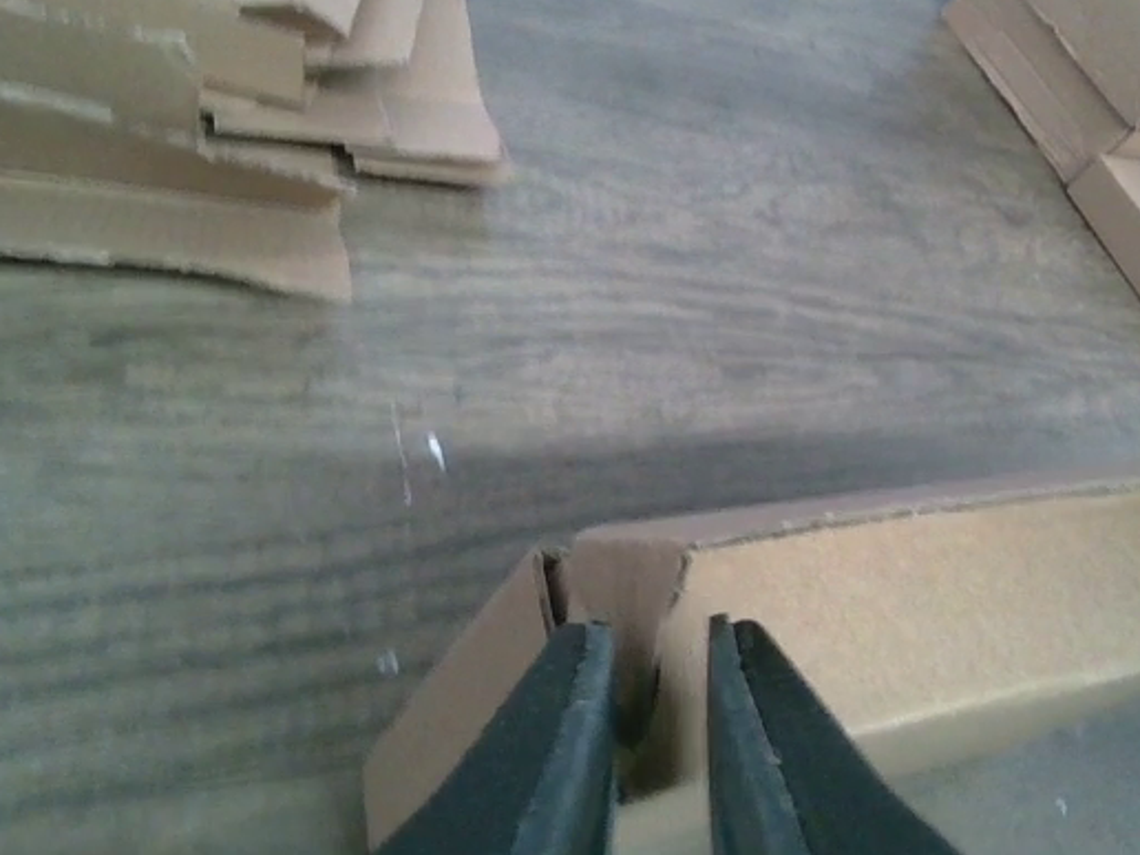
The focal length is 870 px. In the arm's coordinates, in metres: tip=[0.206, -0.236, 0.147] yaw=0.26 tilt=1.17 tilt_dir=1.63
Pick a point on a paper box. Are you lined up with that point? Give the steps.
Paper box: at (964, 617)
Spot straight below the gripper: (661, 674)
Gap right in the picture ≈ 0.046 m
Gap up in the picture ≈ 0.015 m
Picture right, in the arm's axes = (cos(yaw), sin(yaw)) = (cos(0.26), sin(0.26)) = (0.966, 0.257)
Picture up, in the arm's axes = (-sin(yaw), cos(yaw)) = (-0.257, 0.966)
Move = gap right · picture right + gap up · picture up = 0.046 · (0.966, 0.257) + 0.015 · (-0.257, 0.966) = (0.041, 0.026) m
New position = tip + move = (0.206, -0.236) + (0.041, 0.026) = (0.247, -0.210) m
Distance to move = √(0.041² + 0.026²) = 0.049 m
Lined up (within 0.02 m)? 0.049 ≥ 0.02, so no
